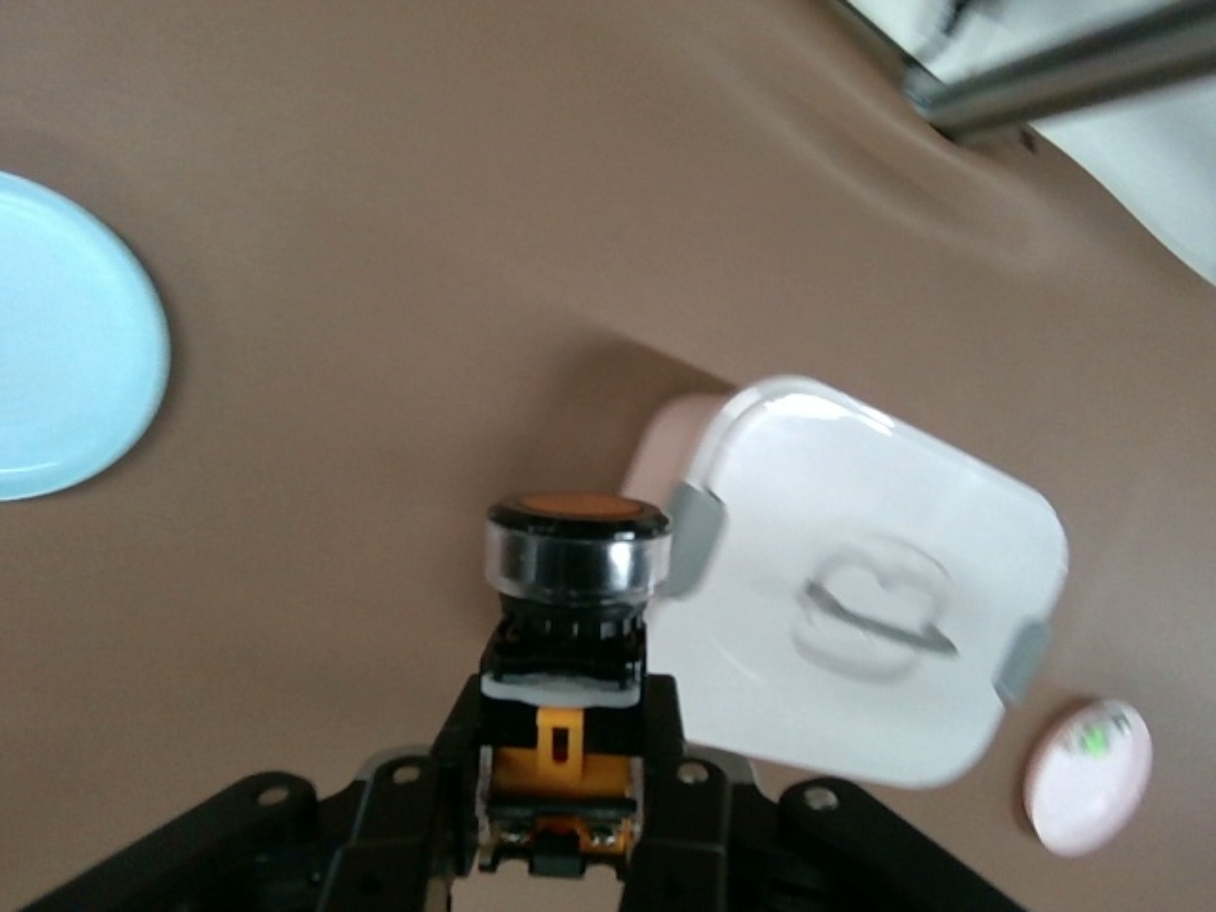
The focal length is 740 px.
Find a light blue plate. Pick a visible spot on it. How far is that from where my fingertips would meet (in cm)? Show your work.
Where the fingertips would meet: at (567, 742), depth ≈ 16.4 cm
Light blue plate: at (82, 318), depth ≈ 43.3 cm
Forward = object depth - fingertip depth = 43.3 - 16.4 = 26.9 cm
Right of the fingertips ≈ -30.5 cm
Down from the fingertips ≈ -14.9 cm
Straight-line distance = √(forward² + right² + down²) = √(26.9² + (-30.5)² + (-14.9)²) = 43.3 cm
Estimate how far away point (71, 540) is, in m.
0.456
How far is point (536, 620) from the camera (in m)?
0.132
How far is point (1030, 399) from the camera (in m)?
0.707
